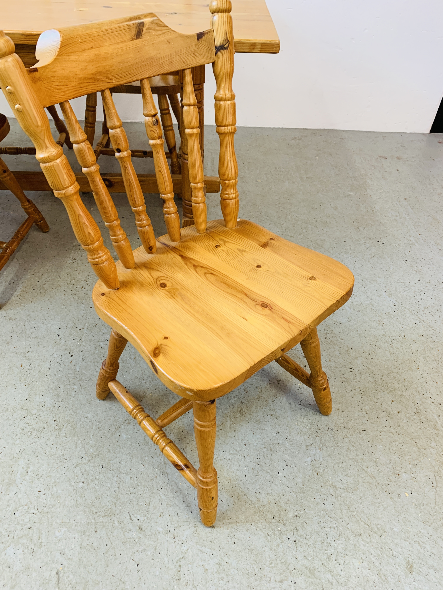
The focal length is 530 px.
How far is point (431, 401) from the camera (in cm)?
143.3
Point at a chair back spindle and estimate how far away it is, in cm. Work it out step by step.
Pixel: (98, 186)
Edges: (64, 102), (131, 268)
Apparent span = √((131 - 64)² + (268 - 102)²) = 179 px
Physical span ≈ 33.8 cm
Depth = focal length · physical span / apparent span = 530 · 33.8 / 179 = 100.1 cm
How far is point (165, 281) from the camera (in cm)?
108.7
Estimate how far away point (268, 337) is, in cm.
96.9
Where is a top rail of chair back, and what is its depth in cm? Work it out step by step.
Pixel: (112, 56)
Edges: (27, 70), (213, 38)
Apparent span = √((213 - 27)² + (70 - 38)²) = 189 px
Physical span ≈ 34.2 cm
Depth = focal length · physical span / apparent span = 530 · 34.2 / 189 = 95.9 cm
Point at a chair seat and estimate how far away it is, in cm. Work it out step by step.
Pixel: (221, 304)
Edges: (108, 324), (352, 278)
Apparent span = √((352 - 108)² + (324 - 278)²) = 248 px
Physical span ≈ 48.4 cm
Depth = focal length · physical span / apparent span = 530 · 48.4 / 248 = 103.4 cm
